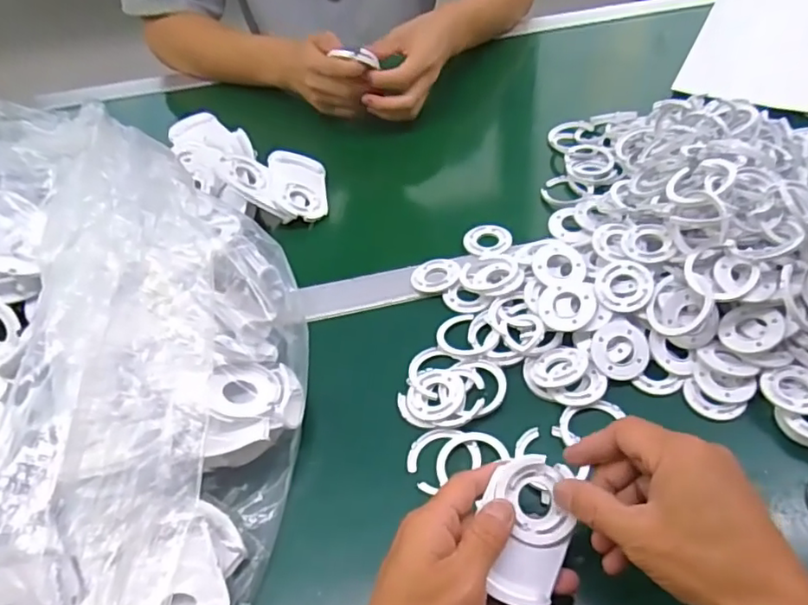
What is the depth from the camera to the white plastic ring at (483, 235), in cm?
55.2
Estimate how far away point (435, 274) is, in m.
0.52
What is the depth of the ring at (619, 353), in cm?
45.1
